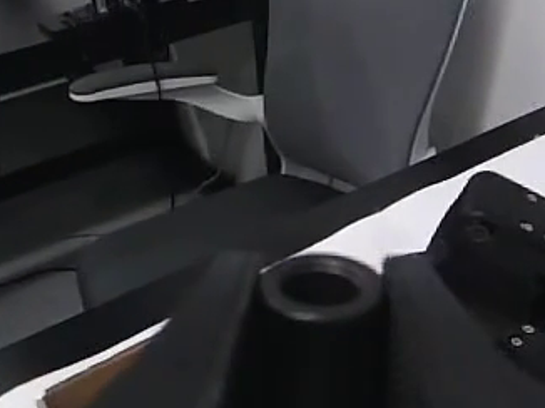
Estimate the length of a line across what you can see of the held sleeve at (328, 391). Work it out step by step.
Actual span ~ 1.5 cm
Endpoints: (263, 389), (383, 393)
Span in pixels = sqrt((383 - 263)**2 + (393 - 389)**2) = 120 px
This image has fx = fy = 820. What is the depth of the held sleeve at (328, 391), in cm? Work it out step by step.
Depth = focal length * actual span / span in pixels = 820 * 1.5 / 120 = 10.2 cm
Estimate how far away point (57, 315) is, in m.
1.82
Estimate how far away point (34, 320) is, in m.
1.82
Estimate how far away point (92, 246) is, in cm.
133.7
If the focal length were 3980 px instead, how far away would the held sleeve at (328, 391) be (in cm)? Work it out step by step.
Depth = focal length * actual span / span in pixels = 3980 * 1.5 / 120 = 49.8 cm
